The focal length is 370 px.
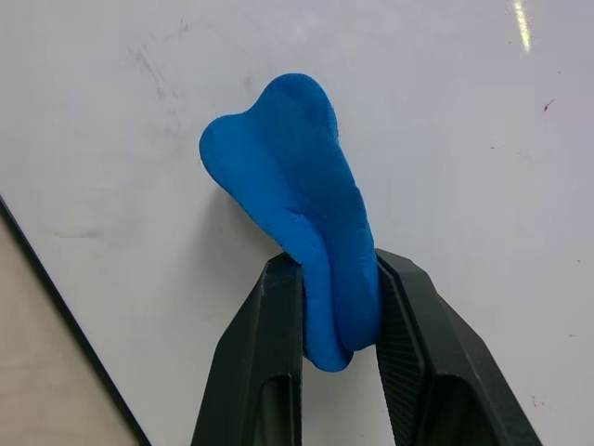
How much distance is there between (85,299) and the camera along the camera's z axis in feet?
0.43

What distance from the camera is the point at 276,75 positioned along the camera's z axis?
0.12 metres

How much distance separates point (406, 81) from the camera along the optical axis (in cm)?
11.6

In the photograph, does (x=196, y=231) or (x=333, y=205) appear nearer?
(x=333, y=205)

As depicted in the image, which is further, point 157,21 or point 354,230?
point 157,21

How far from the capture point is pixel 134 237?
0.421ft

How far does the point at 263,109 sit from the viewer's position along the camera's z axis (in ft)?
0.34

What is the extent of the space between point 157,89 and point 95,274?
0.228 ft

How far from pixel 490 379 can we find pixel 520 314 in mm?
63

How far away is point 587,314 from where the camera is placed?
4.31 inches

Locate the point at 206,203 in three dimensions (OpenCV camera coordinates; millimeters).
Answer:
(-29, -6, 125)

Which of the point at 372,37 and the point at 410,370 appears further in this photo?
the point at 372,37

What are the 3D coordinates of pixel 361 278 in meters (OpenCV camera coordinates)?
(0.016, 0.012, 0.082)

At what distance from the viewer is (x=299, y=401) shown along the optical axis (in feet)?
0.20

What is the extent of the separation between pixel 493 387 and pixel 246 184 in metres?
0.07

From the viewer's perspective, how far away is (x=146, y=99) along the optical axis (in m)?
0.13

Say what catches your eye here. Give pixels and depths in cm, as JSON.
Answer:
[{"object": "blue eraser", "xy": [296, 209], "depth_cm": 9.4}]

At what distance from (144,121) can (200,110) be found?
2.1 cm
